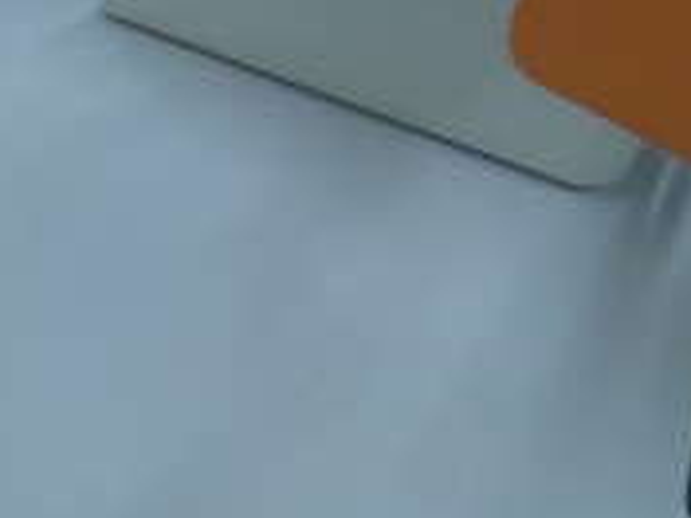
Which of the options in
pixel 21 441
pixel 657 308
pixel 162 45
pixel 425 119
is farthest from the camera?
pixel 162 45

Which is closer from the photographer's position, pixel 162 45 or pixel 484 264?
pixel 484 264

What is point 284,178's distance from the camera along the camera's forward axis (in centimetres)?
34.1

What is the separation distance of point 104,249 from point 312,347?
0.08m

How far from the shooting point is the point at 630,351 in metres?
0.30

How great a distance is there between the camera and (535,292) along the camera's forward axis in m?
0.32

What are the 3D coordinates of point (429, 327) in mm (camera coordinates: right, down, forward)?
(26, 23, 291)

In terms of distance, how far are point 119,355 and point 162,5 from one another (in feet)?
0.69

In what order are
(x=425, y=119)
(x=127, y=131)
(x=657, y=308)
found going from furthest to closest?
(x=425, y=119), (x=127, y=131), (x=657, y=308)

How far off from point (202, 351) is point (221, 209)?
74mm

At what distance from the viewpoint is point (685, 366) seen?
299 mm

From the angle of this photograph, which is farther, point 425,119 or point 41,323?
point 425,119

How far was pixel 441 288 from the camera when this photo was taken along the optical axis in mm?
308

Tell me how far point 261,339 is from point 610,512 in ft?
0.36

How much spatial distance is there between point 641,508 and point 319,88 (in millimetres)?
222

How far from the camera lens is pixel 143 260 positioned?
28.7 cm

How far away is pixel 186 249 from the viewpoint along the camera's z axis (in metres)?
0.30

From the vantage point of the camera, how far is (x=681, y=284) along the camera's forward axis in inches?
13.17

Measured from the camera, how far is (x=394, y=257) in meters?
0.32

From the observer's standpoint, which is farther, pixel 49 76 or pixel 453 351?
pixel 49 76

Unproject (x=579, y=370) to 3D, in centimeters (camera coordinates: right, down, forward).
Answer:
(7.2, 3.6, 28.8)

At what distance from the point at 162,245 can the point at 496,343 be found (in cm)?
11.7

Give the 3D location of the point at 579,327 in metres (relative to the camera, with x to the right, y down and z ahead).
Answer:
(0.076, 0.024, 0.304)
